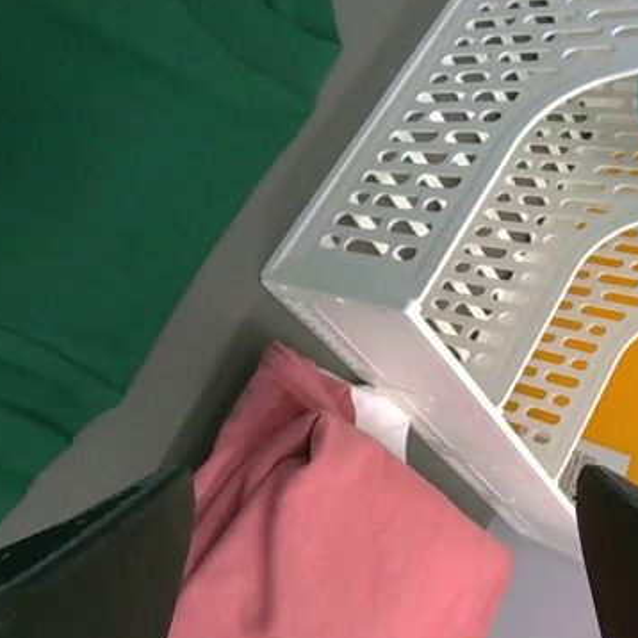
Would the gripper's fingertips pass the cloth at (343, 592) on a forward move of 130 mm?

yep

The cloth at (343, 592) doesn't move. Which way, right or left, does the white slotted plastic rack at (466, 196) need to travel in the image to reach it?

left

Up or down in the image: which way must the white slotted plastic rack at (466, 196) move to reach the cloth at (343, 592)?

down

